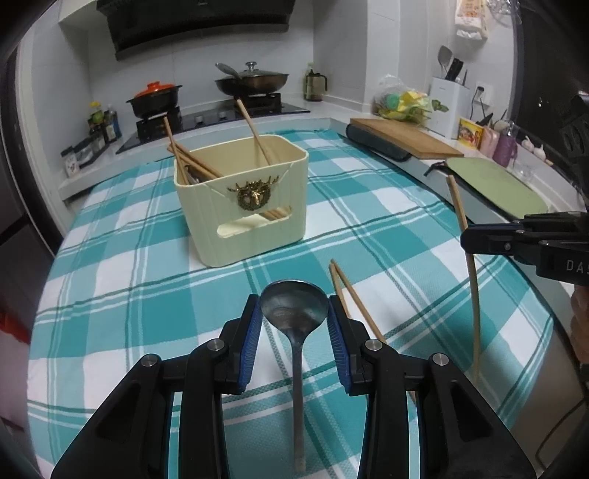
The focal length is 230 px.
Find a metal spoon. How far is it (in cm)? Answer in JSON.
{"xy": [295, 306], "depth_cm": 10.9}
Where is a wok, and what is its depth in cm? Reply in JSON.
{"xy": [250, 82], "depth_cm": 69.4}
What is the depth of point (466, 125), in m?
0.597
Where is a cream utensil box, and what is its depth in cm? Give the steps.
Position in the image: (228, 233)
Edges: (184, 215), (307, 177)
Span in the image = √((307 − 184)² + (215 − 177)²) = 129 px
Actual span ≈ 15.0 cm
Depth = focal length × actual span ÷ span in the image = 230 × 15.0 ÷ 129 = 26.7 cm
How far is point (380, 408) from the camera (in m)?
0.049
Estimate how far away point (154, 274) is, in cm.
27.8
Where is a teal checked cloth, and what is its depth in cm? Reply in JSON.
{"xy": [129, 290], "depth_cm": 25.5}
